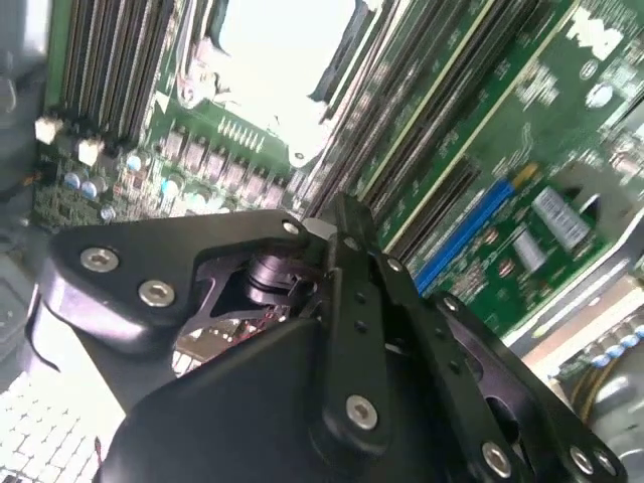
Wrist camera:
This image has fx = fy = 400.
Work out how far the surface at (581, 440) is from the camera's viewpoint. (in millimetres) Format: JSON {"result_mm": 87}
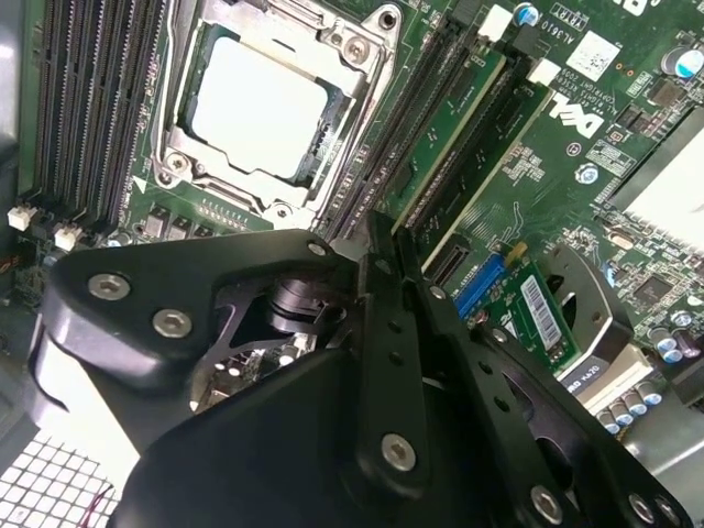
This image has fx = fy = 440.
Work out how far the surface at (68, 217) is from the camera's viewpoint. (in millimetres) Format: JSON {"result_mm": 190}
